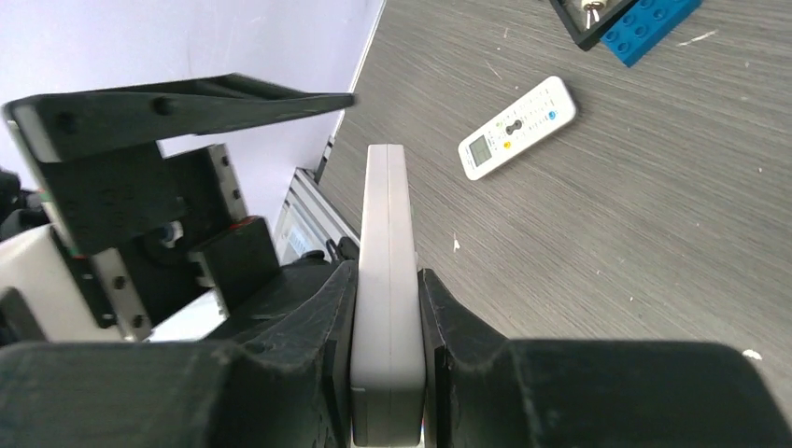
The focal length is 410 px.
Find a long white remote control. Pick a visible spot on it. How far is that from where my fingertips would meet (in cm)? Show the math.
Where the fingertips would meet: at (390, 271), depth ≈ 14.9 cm
Long white remote control: at (543, 111), depth ≈ 38.6 cm
Ahead = object depth - fingertip depth = 38.6 - 14.9 = 23.7 cm
Right of the fingertips ≈ 14.2 cm
Down from the fingertips ≈ -12.6 cm
Total distance = sqrt(ahead^2 + right^2 + down^2) = sqrt(23.7^2 + 14.2^2 + (-12.6)^2) = 30.4 cm
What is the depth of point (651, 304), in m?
0.331
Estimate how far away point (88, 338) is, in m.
0.171
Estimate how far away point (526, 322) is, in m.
0.414
